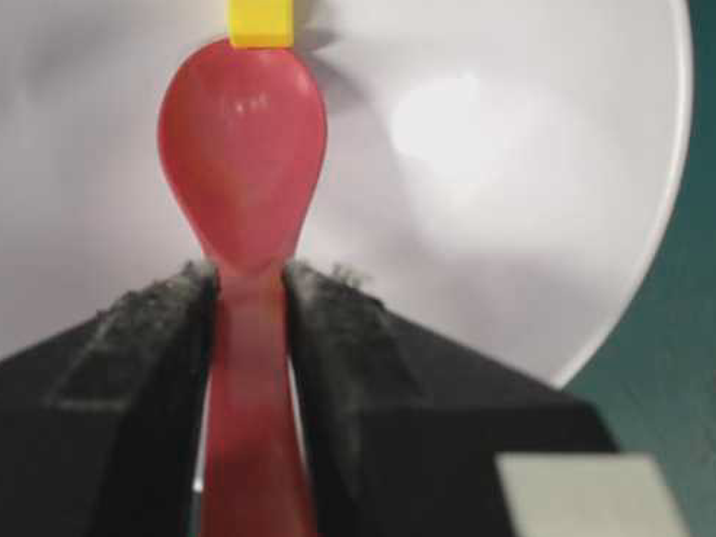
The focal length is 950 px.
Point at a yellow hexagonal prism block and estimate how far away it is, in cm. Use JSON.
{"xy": [259, 12], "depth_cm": 19.8}
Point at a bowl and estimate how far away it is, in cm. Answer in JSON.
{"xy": [533, 246], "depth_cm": 19.7}
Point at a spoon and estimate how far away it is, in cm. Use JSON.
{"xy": [243, 159], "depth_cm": 18.6}
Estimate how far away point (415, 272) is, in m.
0.218
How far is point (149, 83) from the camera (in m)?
0.223
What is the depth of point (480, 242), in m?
0.208
